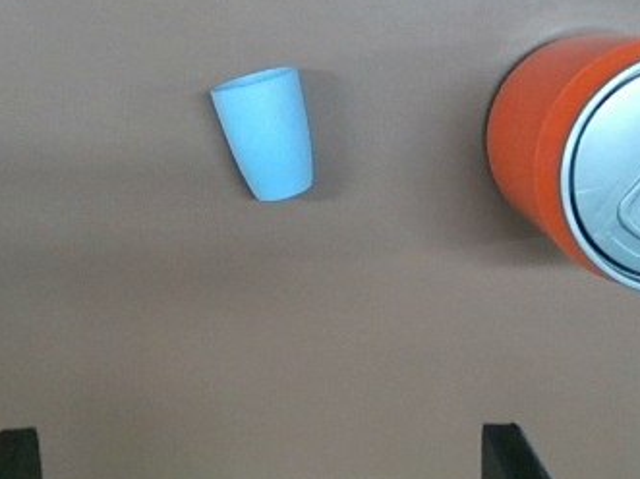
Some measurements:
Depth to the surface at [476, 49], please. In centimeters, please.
66.5

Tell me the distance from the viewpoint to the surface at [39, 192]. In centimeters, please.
71.5

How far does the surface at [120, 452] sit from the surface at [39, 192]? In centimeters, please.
28.2

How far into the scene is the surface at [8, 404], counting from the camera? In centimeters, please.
77.9

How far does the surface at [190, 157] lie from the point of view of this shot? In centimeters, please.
70.1

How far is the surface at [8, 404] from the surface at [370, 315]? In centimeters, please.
38.2

